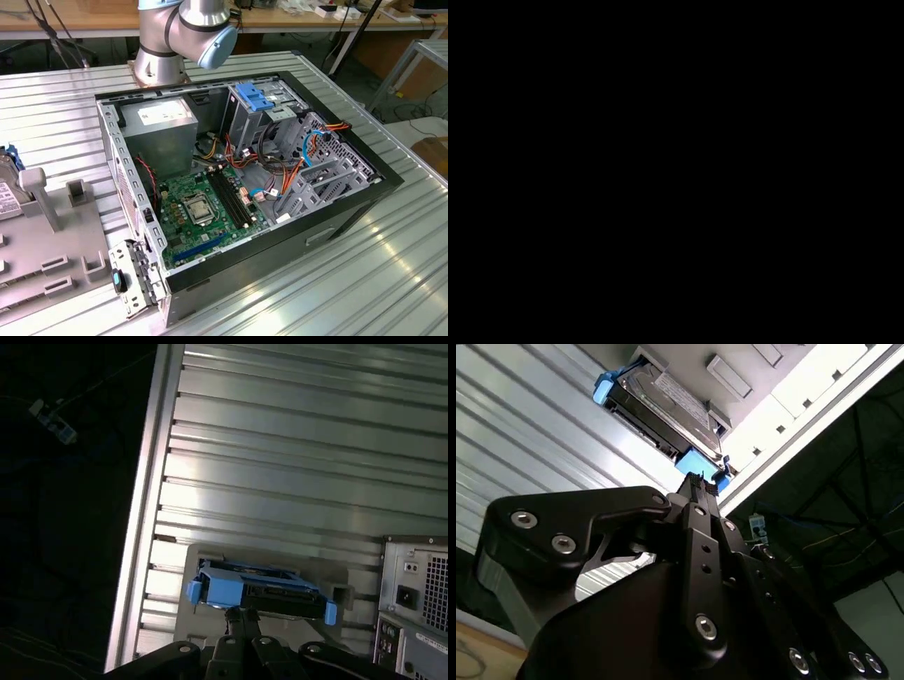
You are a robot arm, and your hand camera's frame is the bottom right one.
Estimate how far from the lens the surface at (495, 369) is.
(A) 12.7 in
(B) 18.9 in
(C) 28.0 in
A
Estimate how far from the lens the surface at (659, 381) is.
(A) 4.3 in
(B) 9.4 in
B
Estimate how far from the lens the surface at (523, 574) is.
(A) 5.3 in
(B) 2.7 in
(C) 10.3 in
B
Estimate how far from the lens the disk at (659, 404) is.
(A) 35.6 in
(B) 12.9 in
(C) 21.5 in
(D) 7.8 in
D
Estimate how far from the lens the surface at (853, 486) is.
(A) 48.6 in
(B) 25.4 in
A
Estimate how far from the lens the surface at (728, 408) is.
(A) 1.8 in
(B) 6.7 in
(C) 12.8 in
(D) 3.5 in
C
